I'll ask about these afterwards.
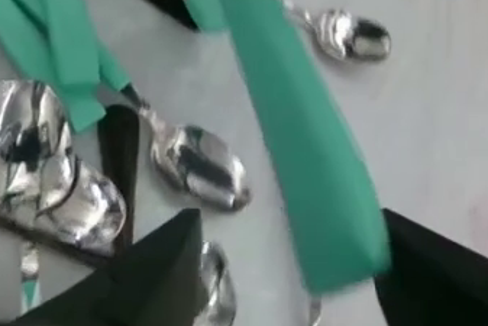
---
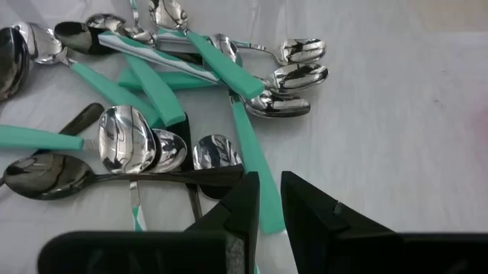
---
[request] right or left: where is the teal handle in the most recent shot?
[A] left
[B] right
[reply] A
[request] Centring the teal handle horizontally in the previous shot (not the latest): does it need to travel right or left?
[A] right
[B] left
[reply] B
